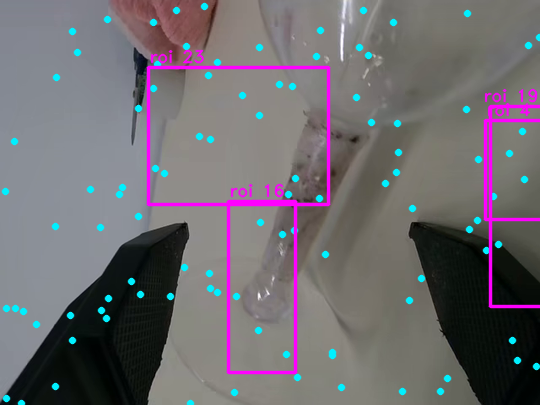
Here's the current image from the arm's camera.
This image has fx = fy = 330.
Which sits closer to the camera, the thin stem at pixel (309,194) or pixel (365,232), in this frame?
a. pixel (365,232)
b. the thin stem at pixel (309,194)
b. the thin stem at pixel (309,194)
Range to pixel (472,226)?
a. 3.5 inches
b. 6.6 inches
a. 3.5 inches
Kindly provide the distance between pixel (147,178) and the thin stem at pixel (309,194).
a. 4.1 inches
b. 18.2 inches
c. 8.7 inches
b. 18.2 inches
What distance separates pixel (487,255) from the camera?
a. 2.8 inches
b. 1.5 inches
a. 2.8 inches
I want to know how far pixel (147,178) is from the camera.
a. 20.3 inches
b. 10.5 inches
a. 20.3 inches
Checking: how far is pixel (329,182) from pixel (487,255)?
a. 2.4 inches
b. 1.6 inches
b. 1.6 inches
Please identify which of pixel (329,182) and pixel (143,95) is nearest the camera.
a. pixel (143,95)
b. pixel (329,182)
b. pixel (329,182)
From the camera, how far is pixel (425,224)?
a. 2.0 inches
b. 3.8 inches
b. 3.8 inches
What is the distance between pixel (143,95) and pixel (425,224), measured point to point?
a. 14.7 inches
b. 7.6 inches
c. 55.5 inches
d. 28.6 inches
a. 14.7 inches
